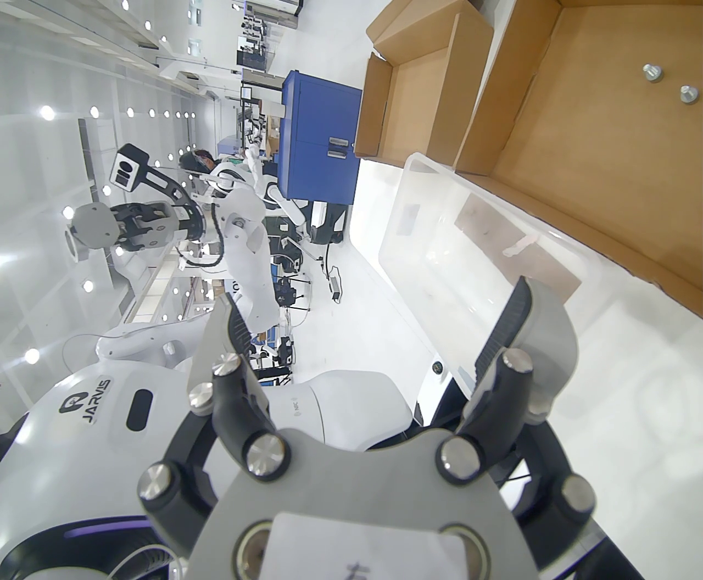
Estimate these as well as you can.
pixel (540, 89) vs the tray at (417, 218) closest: pixel (540, 89)
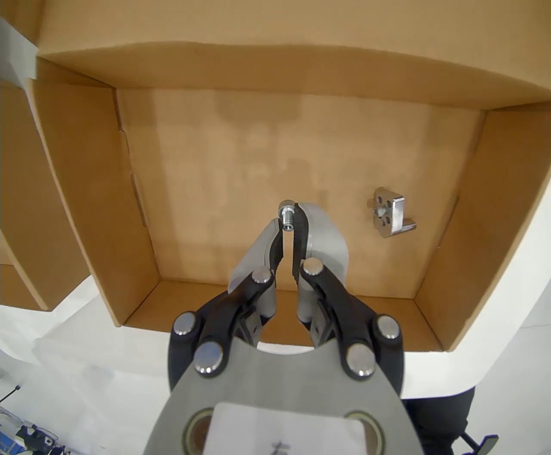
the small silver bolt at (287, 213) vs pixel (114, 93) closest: the small silver bolt at (287, 213)
